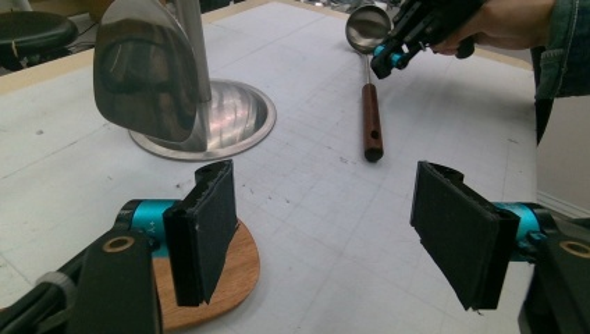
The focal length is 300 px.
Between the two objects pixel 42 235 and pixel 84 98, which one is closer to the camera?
pixel 42 235

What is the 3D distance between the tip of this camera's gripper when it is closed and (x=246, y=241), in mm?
106

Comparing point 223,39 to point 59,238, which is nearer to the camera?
point 59,238

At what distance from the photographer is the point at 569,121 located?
1030 millimetres

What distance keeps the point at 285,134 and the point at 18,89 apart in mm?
297

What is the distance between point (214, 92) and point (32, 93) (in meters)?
0.193

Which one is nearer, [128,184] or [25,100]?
[128,184]

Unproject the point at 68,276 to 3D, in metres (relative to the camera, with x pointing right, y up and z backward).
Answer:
(-0.049, -0.024, -0.065)

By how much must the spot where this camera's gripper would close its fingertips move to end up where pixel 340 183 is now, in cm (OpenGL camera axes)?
(2.9, -0.7, -14.7)

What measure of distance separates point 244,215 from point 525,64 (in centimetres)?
54.3

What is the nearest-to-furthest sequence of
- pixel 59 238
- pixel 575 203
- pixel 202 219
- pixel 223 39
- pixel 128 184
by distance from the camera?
1. pixel 202 219
2. pixel 59 238
3. pixel 128 184
4. pixel 223 39
5. pixel 575 203

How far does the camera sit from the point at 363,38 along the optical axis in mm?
460

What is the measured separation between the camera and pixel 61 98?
32.2 centimetres

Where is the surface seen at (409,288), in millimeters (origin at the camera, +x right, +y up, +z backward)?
(74, -79, -195)

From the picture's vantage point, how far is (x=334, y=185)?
0.847 feet

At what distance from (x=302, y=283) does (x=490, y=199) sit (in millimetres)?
183

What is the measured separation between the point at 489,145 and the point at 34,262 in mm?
401

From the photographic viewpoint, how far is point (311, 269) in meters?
0.200

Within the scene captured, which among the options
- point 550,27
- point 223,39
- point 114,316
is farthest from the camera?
point 223,39

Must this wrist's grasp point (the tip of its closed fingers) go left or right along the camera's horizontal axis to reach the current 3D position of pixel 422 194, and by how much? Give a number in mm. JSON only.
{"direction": "right", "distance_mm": 34}

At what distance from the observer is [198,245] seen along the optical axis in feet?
0.235

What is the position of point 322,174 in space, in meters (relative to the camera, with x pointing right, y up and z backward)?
(0.024, -0.007, -0.266)

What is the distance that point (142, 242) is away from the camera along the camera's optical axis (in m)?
0.066

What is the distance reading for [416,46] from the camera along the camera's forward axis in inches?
12.81

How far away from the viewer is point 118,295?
5.1 centimetres

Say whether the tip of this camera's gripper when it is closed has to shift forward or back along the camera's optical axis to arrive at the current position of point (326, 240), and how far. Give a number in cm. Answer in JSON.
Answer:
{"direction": "forward", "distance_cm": 10.4}

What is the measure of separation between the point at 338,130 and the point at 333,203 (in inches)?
4.01
